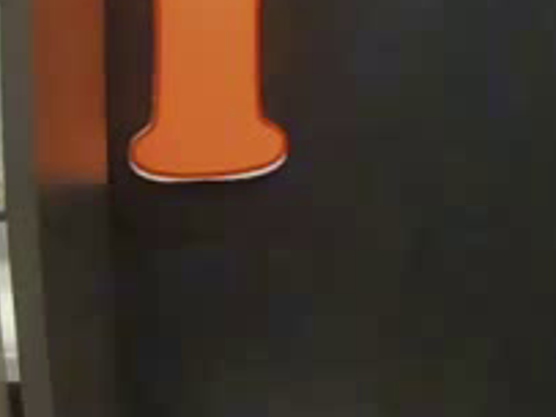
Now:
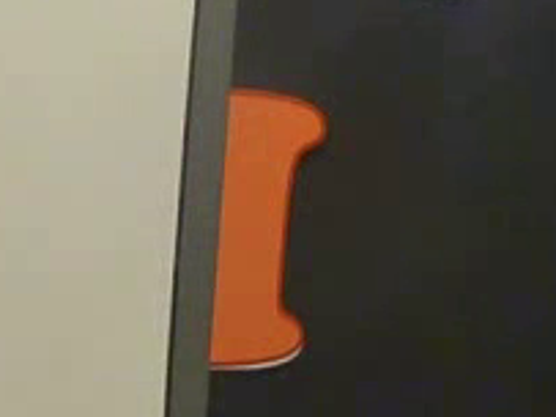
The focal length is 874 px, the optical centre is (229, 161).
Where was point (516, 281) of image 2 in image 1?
[502, 90]
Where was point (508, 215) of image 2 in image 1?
[487, 22]
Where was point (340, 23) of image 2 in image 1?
out of view
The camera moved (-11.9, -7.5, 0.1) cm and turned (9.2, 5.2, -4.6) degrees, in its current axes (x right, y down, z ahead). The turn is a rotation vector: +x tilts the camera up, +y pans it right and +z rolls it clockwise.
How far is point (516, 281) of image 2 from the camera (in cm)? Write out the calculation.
In image 1: (502, 90)
Lens distortion: too large to triangulate
Estimated depth: about 101.0 cm
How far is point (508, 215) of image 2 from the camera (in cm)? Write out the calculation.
In image 1: (487, 22)
Lens distortion: too large to triangulate
Estimated depth: about 101.6 cm
